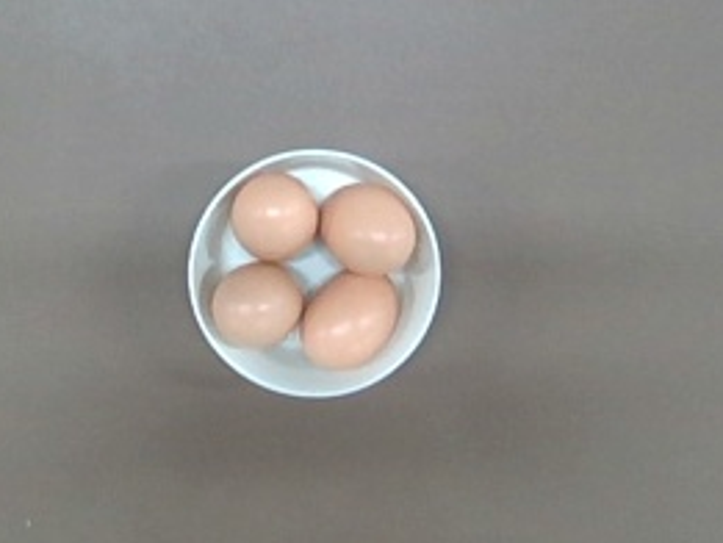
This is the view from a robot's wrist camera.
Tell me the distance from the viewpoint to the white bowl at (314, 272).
Around 21.0 inches.
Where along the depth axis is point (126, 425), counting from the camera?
It's 22.2 inches away.
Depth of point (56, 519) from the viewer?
Somewhere near 22.5 inches.
